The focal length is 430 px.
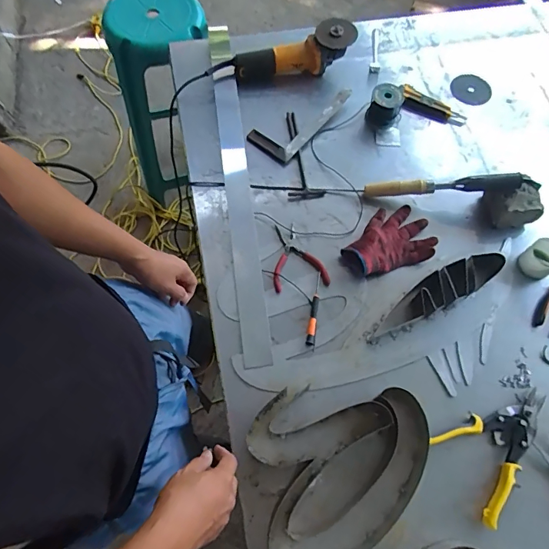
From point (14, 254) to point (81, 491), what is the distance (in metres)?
0.194

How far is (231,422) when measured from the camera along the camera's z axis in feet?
2.355

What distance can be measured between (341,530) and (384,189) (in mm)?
626

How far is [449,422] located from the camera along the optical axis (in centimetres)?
72.8

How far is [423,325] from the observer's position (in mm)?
797

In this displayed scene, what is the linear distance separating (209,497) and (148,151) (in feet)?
4.373

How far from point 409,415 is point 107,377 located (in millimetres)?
505

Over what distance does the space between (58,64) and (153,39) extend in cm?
124.2

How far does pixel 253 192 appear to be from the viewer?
3.011 feet

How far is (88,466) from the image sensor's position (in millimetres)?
353

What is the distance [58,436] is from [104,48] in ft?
7.344

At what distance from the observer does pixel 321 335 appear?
2.625ft

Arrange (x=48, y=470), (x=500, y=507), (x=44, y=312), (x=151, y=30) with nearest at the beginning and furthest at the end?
(x=48, y=470) < (x=44, y=312) < (x=500, y=507) < (x=151, y=30)

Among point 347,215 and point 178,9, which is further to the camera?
point 178,9

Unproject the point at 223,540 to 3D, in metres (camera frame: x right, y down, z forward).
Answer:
(-0.155, 0.808, 1.297)

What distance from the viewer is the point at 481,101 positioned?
1040 mm

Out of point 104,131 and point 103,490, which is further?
point 104,131

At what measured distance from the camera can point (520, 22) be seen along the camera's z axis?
1086 mm

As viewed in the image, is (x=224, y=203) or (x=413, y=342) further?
(x=224, y=203)

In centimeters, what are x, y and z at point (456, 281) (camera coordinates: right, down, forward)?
(33.6, 1.3, 79.0)

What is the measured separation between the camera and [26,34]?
6.871 feet

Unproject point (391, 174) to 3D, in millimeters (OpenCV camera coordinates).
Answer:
(250, -212, 912)

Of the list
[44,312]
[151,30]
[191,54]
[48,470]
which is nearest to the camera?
[48,470]
